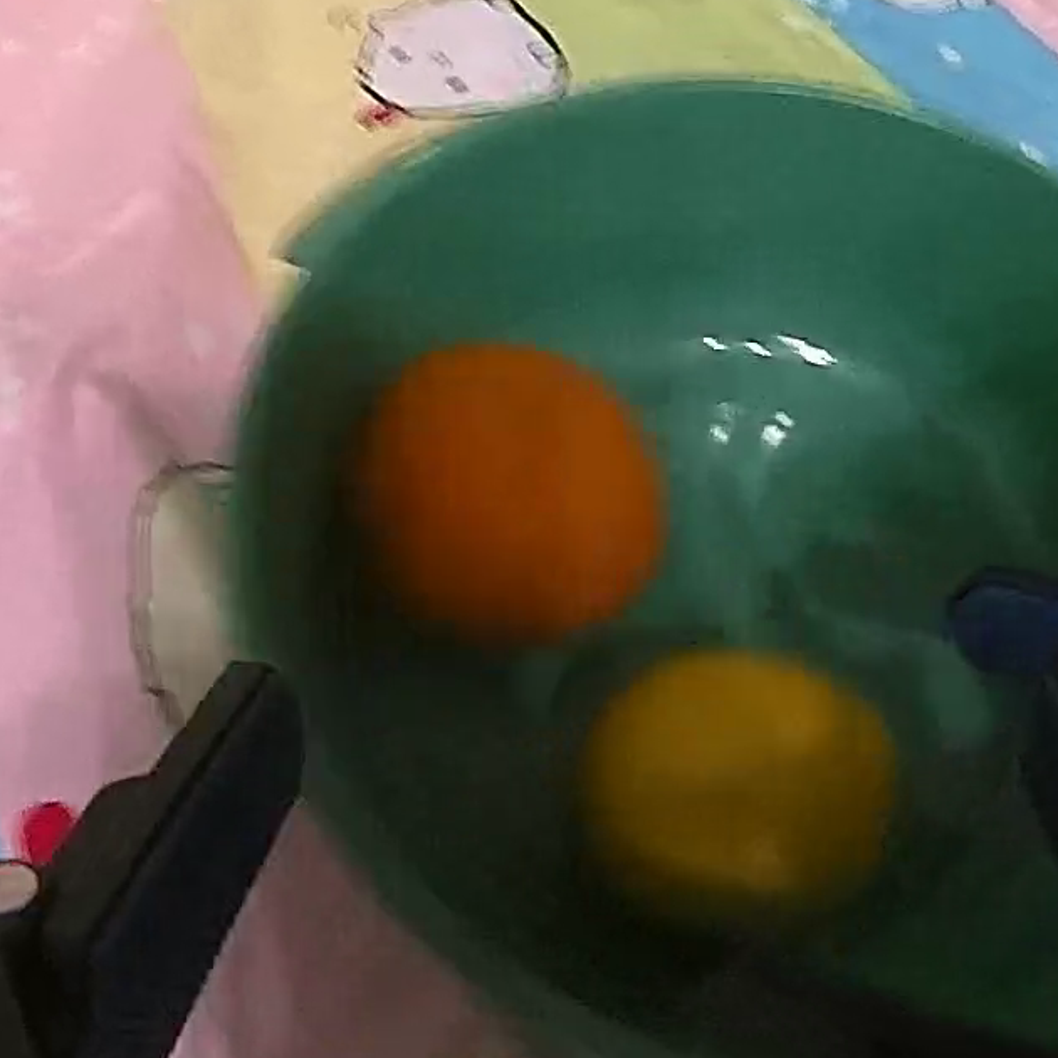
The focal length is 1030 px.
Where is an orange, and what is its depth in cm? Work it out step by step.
Location: (506, 481)
Opposite edges: (355, 493), (662, 493)
Span in the image = 662 - 355 = 307 px
Real span ≈ 5.3 cm
Depth = focal length · real span / span in the image = 1030 · 5.3 / 307 = 17.8 cm
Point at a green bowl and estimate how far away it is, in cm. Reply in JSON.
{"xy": [899, 368], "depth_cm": 26.4}
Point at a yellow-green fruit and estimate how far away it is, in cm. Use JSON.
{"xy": [739, 785], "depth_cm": 15.0}
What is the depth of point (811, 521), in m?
0.247
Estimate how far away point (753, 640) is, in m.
0.225
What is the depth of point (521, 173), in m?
0.210
